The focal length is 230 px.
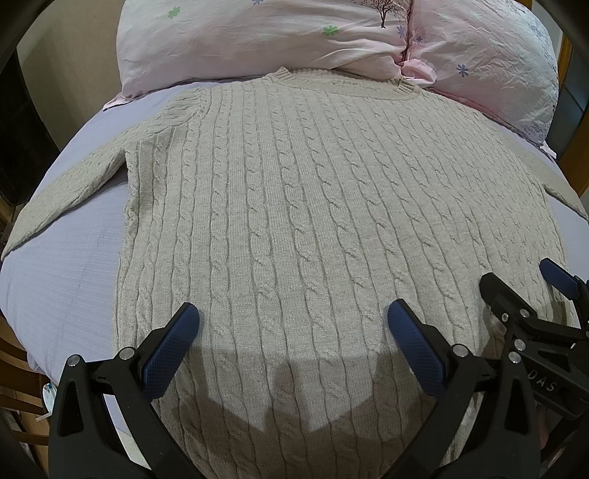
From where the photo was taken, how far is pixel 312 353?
9.5 cm

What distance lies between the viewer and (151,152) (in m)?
0.146

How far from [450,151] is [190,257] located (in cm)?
24.7

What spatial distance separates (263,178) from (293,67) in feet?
0.776

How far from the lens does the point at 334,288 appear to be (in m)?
0.110

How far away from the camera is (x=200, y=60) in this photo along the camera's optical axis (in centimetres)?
22.9

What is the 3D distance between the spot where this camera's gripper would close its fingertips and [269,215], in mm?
52

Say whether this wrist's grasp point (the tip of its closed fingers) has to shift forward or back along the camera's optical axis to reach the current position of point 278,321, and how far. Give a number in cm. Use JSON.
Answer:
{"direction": "back", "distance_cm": 2.8}

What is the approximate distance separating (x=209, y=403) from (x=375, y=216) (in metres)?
0.137

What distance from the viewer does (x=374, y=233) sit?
0.127m

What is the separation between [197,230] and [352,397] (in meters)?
0.122

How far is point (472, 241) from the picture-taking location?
0.123 metres

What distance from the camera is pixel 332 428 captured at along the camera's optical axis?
0.076 m

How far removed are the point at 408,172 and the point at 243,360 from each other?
169 mm

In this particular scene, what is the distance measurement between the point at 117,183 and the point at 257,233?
16.6 cm

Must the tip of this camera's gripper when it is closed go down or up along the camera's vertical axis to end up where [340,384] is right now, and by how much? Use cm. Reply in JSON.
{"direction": "down", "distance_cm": 3.0}

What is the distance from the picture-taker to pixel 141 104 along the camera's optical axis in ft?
0.845

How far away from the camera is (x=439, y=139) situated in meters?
0.186

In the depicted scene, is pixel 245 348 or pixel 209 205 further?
pixel 209 205

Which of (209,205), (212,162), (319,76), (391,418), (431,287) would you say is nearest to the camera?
(391,418)

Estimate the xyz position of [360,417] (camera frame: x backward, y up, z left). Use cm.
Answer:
(-7.8, -8.1, -3.1)

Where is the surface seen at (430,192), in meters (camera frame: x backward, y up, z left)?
(-0.145, 0.037, -0.103)

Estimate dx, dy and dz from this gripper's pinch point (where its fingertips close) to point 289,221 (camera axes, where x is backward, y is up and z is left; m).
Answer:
(0.000, 0.047, 0.002)

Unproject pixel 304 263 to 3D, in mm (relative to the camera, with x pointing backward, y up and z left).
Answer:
(-117, -11, -6)

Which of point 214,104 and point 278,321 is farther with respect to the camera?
point 214,104

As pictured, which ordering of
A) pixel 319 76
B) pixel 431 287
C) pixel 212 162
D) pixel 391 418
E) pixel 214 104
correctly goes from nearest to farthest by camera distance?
pixel 391 418, pixel 431 287, pixel 212 162, pixel 214 104, pixel 319 76

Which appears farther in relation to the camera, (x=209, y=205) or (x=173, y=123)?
(x=173, y=123)
